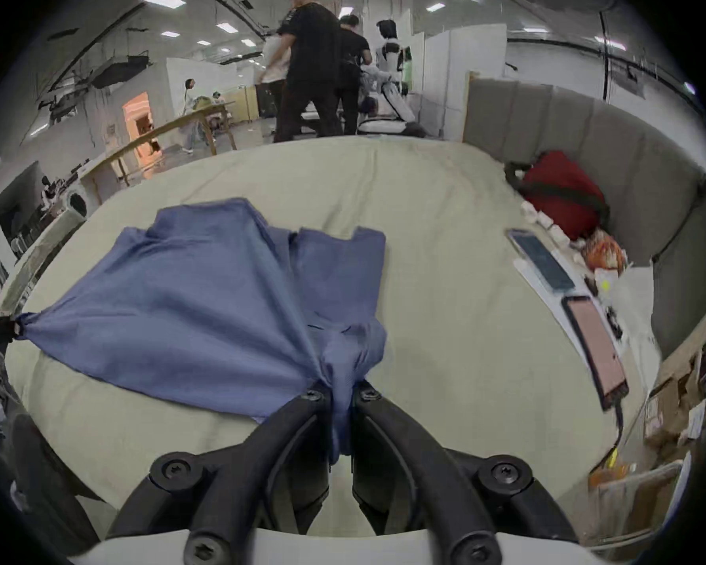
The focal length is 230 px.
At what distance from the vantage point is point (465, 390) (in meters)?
0.164

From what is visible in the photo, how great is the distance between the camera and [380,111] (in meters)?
2.561

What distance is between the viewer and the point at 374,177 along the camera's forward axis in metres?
0.451

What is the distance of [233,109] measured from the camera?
489.5cm

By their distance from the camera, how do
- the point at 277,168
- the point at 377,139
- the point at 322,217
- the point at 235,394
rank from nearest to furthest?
the point at 235,394, the point at 322,217, the point at 277,168, the point at 377,139

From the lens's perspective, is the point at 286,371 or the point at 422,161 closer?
the point at 286,371

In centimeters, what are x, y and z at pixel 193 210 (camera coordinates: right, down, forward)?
(-28.4, -13.2, 32.5)

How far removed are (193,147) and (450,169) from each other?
21.227ft

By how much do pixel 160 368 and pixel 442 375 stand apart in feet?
0.825

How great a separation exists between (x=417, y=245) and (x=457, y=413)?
0.688 feet

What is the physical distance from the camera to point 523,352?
0.596 feet

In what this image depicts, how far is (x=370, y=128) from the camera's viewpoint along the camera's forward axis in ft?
6.358

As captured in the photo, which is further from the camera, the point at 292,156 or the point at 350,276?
the point at 292,156

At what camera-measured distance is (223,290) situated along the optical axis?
203mm

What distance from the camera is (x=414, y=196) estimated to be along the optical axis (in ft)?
1.280

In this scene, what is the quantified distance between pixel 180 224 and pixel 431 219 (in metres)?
0.424

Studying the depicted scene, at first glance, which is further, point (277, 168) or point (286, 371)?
point (277, 168)

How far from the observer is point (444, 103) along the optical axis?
226.5 cm

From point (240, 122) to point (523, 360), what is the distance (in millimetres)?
8137

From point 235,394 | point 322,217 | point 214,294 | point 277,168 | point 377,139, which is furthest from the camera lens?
point 377,139

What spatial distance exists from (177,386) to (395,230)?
1.047 feet

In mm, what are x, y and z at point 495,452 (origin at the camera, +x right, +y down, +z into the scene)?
(118, 136, 123)

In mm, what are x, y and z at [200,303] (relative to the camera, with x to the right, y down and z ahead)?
(-148, 20, 186)
